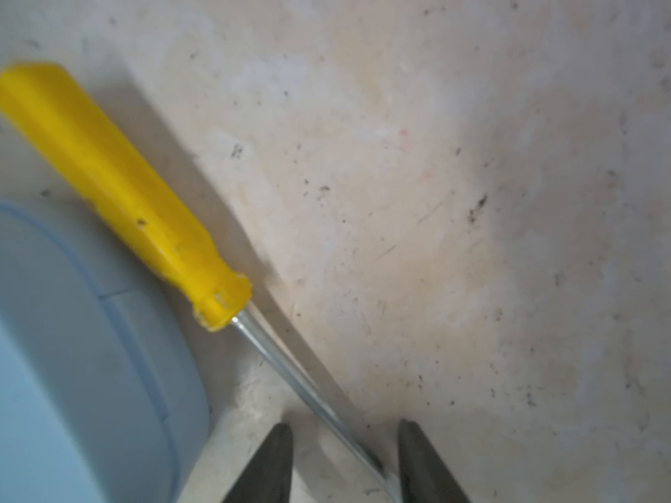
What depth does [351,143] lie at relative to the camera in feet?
0.265

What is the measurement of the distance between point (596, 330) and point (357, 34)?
10.9 cm

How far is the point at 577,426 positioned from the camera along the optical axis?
8.9cm

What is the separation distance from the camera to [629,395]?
0.087 metres

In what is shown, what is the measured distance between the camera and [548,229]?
0.269ft

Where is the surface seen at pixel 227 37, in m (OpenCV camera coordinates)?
(-0.028, -0.052, 0.078)

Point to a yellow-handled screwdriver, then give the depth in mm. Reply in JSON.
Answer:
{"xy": [124, 196], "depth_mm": 68}

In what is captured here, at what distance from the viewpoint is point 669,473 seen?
9.0cm

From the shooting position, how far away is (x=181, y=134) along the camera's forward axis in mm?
82

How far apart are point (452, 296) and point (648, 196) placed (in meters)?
0.062

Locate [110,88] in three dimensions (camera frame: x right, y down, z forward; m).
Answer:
(-0.060, -0.041, 0.081)

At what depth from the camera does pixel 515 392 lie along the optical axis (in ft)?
0.289

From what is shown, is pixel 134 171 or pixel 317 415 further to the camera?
pixel 317 415

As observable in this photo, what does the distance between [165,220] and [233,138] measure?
0.028m

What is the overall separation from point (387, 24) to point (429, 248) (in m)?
0.057

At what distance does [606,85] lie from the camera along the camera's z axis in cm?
7.6
